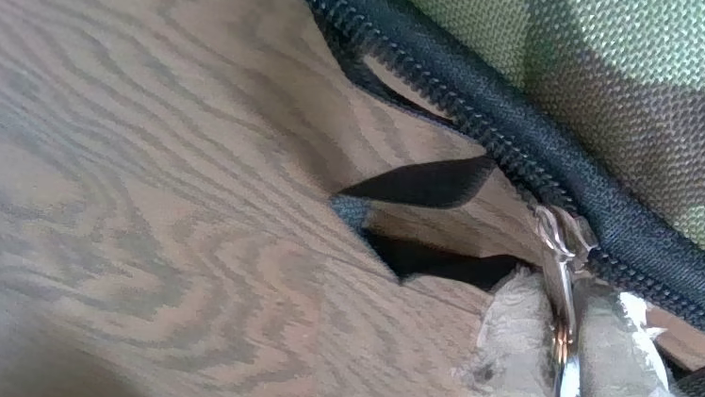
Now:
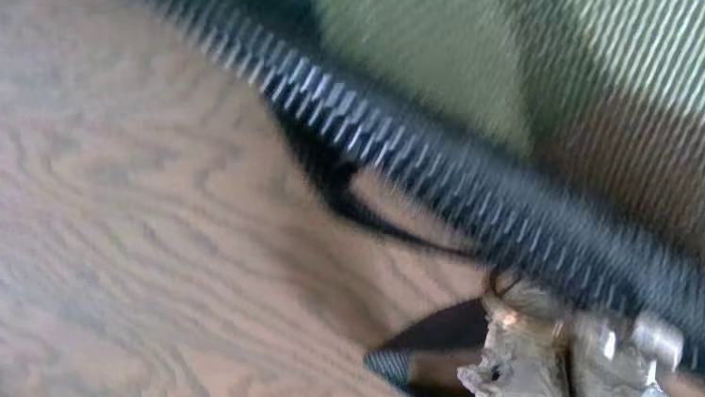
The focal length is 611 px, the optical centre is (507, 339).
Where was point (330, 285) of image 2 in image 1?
[289, 135]
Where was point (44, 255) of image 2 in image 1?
out of view
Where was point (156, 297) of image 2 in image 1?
[103, 121]
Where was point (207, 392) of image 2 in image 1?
[148, 225]
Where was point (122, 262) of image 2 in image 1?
[68, 78]
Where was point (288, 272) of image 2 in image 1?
[249, 117]
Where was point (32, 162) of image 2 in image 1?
out of view
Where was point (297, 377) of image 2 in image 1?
[244, 221]
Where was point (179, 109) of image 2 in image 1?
out of view
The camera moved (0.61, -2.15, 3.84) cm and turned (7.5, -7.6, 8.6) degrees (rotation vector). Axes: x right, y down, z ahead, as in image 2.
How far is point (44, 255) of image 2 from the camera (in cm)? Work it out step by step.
Same point in image 1: out of view, so can't triangulate
Depth: about 40.5 cm
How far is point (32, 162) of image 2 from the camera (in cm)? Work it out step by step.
Same point in image 1: out of view, so can't triangulate
Depth: about 38.1 cm
